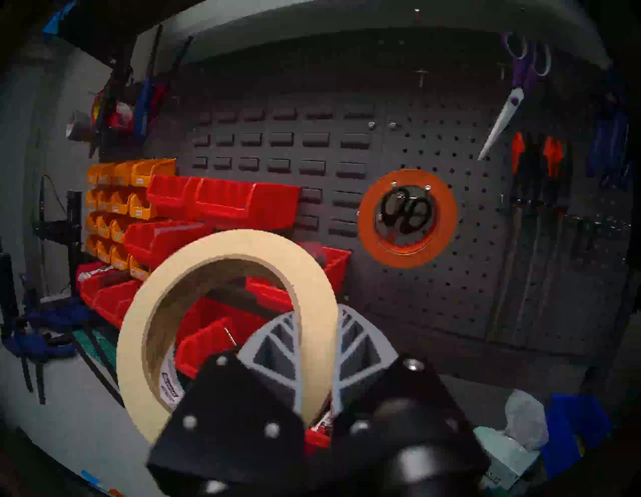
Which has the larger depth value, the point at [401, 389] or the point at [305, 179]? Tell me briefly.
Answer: The point at [305, 179] sits farther back.
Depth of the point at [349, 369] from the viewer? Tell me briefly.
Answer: I'd say 82 millimetres.
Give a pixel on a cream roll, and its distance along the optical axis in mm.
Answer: [172, 287], 119 millimetres
